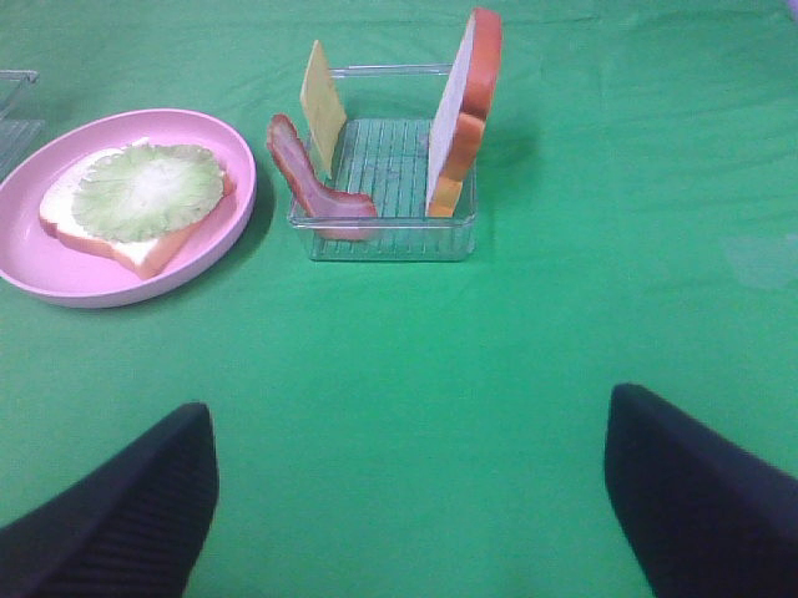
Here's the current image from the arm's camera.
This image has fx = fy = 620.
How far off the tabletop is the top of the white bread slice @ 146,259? 2.5 cm
